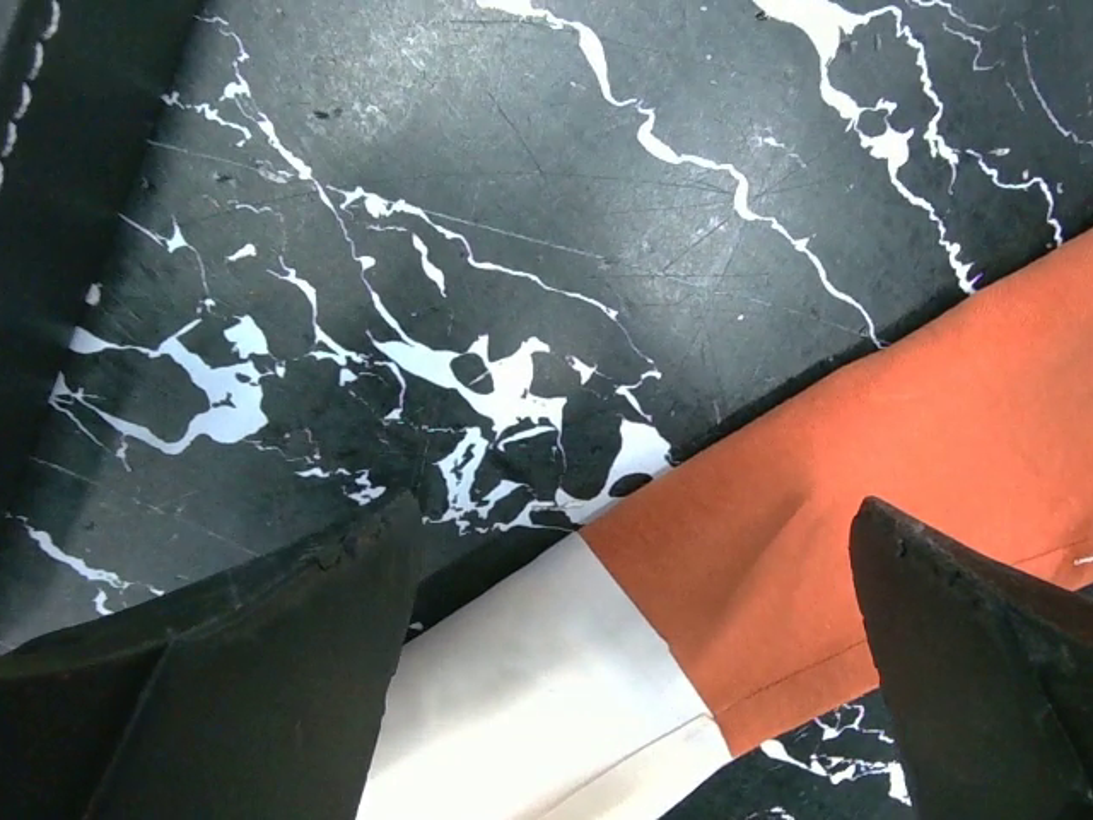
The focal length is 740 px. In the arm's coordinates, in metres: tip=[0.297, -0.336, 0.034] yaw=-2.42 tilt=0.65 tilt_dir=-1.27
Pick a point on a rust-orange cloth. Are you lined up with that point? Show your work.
Rust-orange cloth: at (1088, 397)
Where the gripper would land, going straight down: (612, 475)
Error right in the image ≈ 0.123 m
Error up in the image ≈ 0.011 m
Image right, in the arm's axes = (cos(yaw), sin(yaw)) = (cos(-2.42), sin(-2.42)) = (-0.751, -0.661)
Image up, in the arm's axes = (-sin(yaw), cos(yaw)) = (0.661, -0.751)
Move = error right × image right + error up × image up = 0.123 × (-0.751, -0.661) + 0.011 × (0.661, -0.751) = (-0.085, -0.090) m
Goal = tip + move = (0.297, -0.336) + (-0.085, -0.090) = (0.212, -0.426) m
Distance to move = √((-0.085)² + (-0.090)²) = 0.124 m
Lined up (within 0.02 m)? 0.124 ≥ 0.02, so no
